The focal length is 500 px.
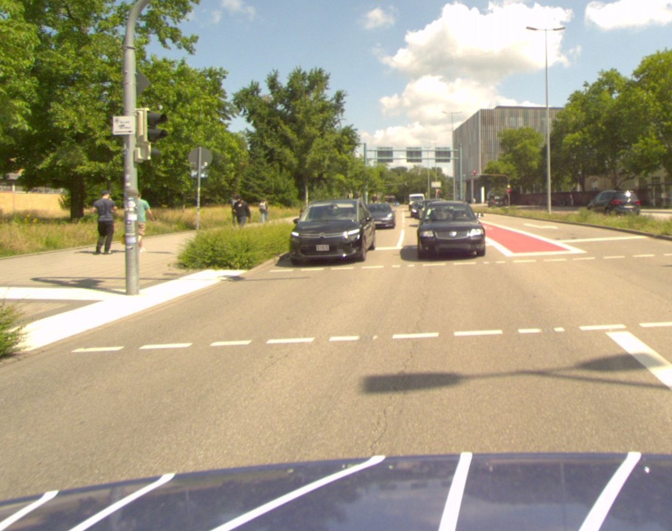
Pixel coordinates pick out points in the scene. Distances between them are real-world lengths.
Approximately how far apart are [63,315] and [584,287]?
27.2 ft

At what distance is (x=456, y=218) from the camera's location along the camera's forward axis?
48.2ft

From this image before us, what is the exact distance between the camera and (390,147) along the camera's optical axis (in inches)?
2175

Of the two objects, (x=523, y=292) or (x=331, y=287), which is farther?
(x=331, y=287)

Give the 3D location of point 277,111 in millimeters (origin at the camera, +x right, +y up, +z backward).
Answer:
(-6610, 19037, -63514)

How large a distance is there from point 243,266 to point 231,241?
92 cm

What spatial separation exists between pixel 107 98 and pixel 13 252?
9.83m

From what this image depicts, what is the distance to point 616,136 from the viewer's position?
173ft

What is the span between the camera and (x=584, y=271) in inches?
380

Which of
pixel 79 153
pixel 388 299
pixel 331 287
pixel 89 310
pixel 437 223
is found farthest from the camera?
pixel 79 153

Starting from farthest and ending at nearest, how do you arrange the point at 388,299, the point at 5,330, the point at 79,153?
the point at 79,153
the point at 388,299
the point at 5,330

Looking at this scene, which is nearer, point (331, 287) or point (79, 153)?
point (331, 287)

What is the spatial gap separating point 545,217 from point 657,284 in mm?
21365

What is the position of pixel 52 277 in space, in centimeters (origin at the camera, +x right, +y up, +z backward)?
(-571, -13, -1267)

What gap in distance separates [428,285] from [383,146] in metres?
48.0

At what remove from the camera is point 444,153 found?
54901 mm

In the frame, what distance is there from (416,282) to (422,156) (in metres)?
47.7

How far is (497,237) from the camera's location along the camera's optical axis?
61.8 feet

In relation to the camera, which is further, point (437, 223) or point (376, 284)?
point (437, 223)

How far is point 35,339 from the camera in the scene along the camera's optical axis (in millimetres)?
7675

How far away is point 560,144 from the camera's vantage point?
58540 mm

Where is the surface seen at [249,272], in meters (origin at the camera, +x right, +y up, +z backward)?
(-1.84, -0.11, -12.77)

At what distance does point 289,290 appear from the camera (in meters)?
10.3
